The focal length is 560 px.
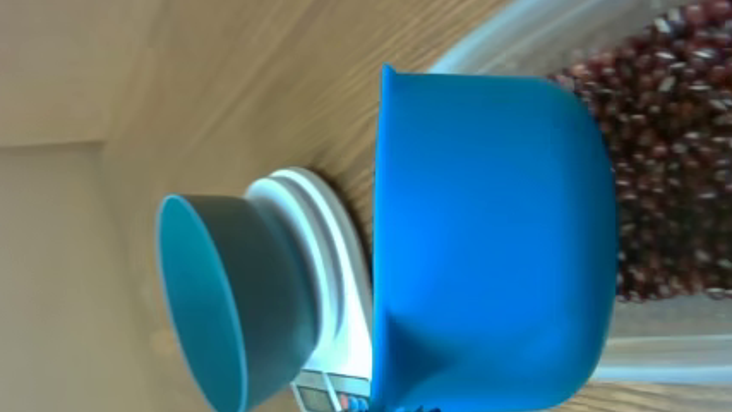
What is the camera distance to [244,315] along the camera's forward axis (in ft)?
1.09

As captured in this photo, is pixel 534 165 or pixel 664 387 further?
pixel 664 387

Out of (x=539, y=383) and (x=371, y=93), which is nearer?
(x=539, y=383)

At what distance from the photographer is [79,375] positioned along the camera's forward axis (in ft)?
3.38

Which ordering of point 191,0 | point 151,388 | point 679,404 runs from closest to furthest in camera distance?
1. point 679,404
2. point 191,0
3. point 151,388

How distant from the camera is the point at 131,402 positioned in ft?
3.49

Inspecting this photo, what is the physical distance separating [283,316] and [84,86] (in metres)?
0.65

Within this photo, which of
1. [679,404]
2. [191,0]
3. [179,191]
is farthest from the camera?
[179,191]

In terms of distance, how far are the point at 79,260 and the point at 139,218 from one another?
0.705 feet

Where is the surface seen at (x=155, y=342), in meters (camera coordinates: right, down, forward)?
(-0.391, 0.254, 1.035)

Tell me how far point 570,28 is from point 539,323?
0.379 feet

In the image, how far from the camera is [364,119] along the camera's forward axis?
369 millimetres

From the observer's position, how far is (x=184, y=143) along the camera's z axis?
692 mm

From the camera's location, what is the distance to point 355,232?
387 mm

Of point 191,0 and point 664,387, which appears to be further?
point 191,0

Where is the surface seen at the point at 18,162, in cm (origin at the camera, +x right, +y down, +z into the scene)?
(-62.6, -7.7, 103.3)

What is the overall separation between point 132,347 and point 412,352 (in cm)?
113.0

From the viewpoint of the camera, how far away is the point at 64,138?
1037mm

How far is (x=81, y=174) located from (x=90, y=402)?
431 millimetres

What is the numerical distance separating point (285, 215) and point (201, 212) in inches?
2.31

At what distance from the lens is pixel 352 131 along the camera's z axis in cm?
38.3

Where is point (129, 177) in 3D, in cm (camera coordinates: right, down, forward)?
(-39.7, -4.6, 95.8)

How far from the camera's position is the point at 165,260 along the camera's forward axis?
18.11 inches
